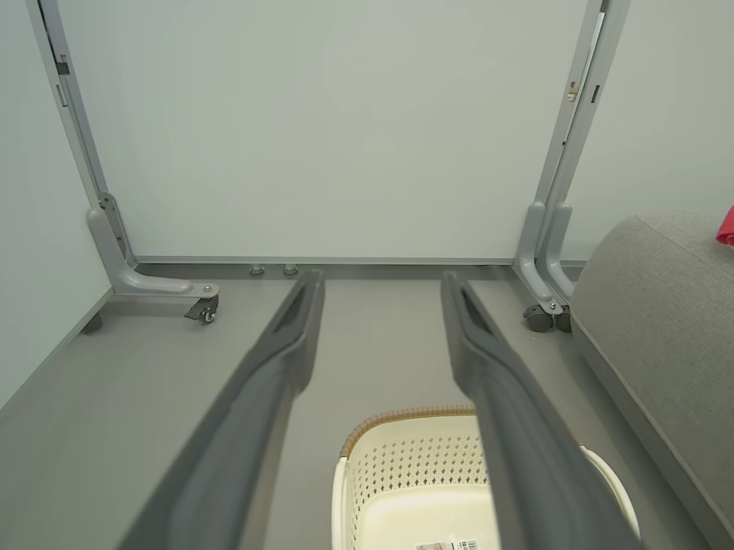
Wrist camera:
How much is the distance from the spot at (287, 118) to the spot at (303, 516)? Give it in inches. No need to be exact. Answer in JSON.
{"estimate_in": 27}

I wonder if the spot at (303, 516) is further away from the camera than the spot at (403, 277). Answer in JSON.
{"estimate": false}

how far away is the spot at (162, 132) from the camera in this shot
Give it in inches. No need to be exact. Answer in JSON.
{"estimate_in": 29}

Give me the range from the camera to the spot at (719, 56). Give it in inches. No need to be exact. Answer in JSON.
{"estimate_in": 28}

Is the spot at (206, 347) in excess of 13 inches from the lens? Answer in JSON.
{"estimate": true}

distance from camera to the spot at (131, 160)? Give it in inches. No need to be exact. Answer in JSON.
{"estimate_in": 30}

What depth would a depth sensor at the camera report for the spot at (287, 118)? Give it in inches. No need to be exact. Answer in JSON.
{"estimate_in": 29}

